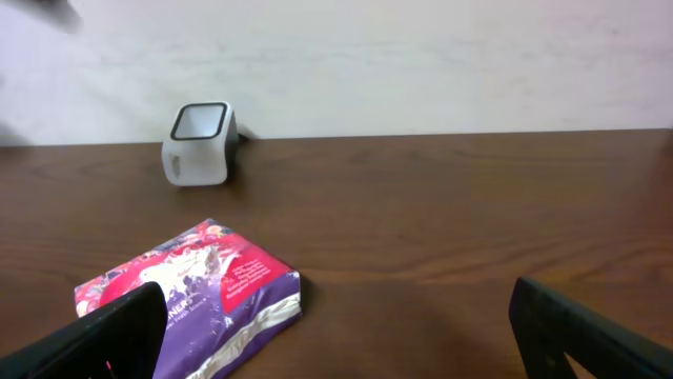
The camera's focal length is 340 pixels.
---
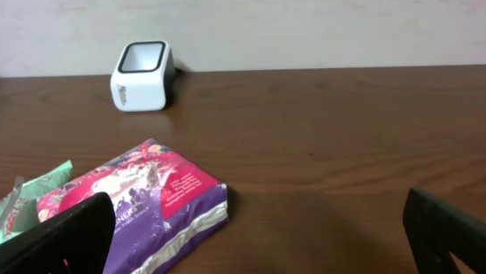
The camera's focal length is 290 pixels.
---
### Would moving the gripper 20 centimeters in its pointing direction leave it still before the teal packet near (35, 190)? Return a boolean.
False

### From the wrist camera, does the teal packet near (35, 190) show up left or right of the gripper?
left

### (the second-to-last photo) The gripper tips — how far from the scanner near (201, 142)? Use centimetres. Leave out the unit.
41.7

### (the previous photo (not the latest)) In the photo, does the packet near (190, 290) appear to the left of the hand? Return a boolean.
True

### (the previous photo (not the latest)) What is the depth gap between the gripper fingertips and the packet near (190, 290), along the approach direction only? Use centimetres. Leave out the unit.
11.0

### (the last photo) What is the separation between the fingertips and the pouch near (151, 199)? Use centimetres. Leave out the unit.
16.8

